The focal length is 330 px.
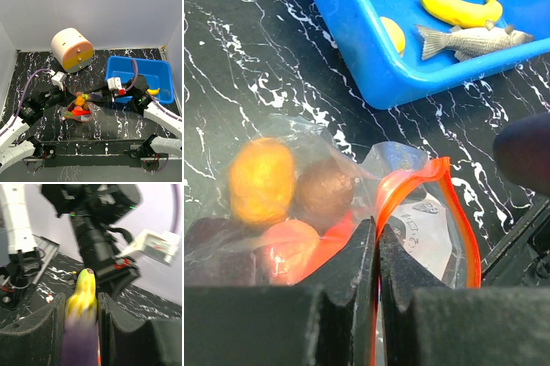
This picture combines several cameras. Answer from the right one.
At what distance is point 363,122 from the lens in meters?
0.423

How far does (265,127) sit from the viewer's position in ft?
1.226

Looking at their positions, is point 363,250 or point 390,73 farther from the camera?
point 390,73

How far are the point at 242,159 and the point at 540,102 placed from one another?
498 mm

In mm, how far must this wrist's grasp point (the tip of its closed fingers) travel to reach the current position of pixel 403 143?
300

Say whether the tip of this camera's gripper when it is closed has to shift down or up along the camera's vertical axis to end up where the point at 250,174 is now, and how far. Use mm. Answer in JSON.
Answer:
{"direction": "up", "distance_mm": 29}

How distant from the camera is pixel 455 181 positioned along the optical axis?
452 millimetres

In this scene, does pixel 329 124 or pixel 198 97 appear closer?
pixel 198 97

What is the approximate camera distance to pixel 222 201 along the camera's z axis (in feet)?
1.112

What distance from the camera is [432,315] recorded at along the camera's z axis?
0.031 meters

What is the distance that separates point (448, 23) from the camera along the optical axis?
520mm

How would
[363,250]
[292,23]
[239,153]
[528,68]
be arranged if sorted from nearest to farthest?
1. [363,250]
2. [239,153]
3. [292,23]
4. [528,68]

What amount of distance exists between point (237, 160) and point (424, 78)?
20.9 centimetres

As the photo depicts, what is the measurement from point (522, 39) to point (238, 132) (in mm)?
443

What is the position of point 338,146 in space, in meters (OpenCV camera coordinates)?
(-0.034, -0.044, 0.400)

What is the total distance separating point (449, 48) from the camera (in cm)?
48.7

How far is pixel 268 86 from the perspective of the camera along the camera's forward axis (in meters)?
0.388

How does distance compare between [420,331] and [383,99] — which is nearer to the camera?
[420,331]

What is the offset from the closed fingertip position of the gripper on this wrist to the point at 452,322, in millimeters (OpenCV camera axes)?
(4, -7, -119)

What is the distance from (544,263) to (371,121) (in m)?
0.324

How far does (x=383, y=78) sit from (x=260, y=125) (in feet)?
0.477

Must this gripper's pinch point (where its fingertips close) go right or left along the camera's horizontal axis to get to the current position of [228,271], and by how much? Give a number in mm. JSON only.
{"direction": "left", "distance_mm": 139}

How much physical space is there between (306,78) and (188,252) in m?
0.236

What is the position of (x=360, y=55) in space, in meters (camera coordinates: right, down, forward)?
(-0.007, -0.143, 0.370)

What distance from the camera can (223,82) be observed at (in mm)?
371

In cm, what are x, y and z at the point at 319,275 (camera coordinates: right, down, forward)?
(-1.2, 2.4, 8.6)

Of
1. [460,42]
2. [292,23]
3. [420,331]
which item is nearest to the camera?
[420,331]
